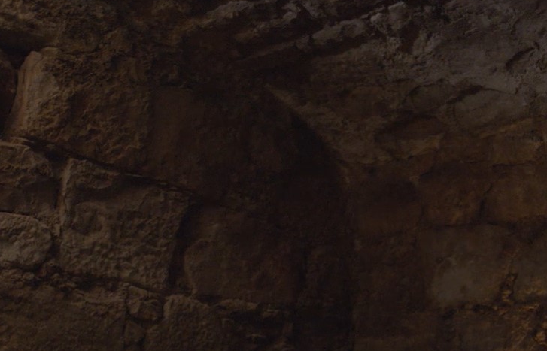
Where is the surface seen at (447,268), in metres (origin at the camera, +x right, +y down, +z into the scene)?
(0.85, 0.45, 3.54)

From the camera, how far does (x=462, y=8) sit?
2.90 meters

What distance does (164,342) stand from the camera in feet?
9.72

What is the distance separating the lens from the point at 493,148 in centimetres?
351

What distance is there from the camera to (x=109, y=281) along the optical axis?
2.87 metres

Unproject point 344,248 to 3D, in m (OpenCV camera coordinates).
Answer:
(0.37, 0.38, 3.83)

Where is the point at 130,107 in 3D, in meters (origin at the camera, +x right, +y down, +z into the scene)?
(-0.59, -0.28, 3.08)

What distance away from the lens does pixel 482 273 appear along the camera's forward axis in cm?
342

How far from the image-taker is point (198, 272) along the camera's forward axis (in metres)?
3.17

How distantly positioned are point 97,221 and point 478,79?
5.72ft

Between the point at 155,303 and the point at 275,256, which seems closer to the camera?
the point at 155,303

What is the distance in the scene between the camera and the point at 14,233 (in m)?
2.64

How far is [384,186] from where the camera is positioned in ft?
12.6

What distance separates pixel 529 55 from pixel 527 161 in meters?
0.56

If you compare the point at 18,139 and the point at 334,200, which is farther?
the point at 334,200

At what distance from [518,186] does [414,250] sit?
1.98ft

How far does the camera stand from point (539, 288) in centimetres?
322

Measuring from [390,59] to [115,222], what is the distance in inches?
54.1

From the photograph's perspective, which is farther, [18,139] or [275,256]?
[275,256]

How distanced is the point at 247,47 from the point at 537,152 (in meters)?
1.41

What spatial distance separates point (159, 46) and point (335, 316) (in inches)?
61.8
